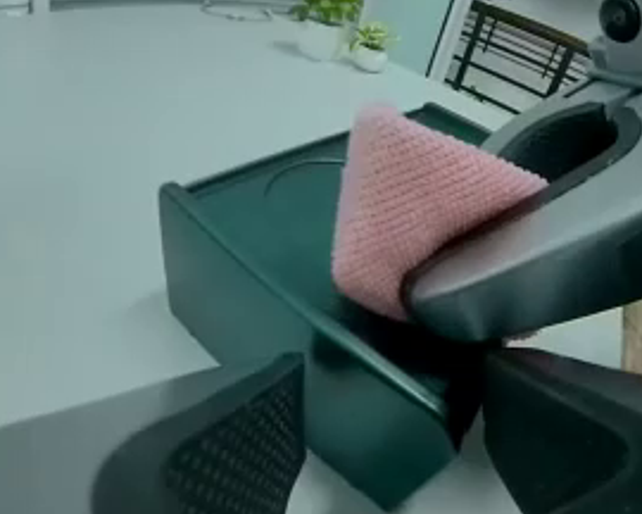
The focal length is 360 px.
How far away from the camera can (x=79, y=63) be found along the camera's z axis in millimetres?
382

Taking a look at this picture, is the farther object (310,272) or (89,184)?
(89,184)

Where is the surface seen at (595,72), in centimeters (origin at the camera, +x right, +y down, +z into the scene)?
(11.2, -7.3, 10.8)

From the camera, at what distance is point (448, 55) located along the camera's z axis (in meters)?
1.93

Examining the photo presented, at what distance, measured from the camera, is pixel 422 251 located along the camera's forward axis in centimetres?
11.1

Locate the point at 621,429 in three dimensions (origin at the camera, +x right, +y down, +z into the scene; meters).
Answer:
(0.037, 0.024, 0.036)

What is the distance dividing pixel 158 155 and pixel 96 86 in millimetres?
167

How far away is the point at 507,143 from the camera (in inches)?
4.90

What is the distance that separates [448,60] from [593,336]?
225.5 centimetres

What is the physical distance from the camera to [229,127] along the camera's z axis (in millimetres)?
335

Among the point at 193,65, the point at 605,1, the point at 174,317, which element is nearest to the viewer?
the point at 605,1

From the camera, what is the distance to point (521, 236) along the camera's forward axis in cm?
9.6

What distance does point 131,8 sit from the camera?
2.024 feet

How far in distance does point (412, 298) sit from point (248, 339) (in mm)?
63

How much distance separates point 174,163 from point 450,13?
7.170 feet

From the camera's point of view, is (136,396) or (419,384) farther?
(419,384)

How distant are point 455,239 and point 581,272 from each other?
0.04 m

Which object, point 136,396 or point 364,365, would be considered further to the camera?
point 364,365

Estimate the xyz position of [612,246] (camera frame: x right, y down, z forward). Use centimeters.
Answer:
(8.1, 0.0, 8.2)

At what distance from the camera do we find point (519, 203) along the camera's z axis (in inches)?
3.98

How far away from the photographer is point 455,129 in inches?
10.30

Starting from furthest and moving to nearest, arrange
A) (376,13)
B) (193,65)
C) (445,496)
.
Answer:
(376,13)
(193,65)
(445,496)

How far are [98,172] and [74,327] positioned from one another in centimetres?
13.3
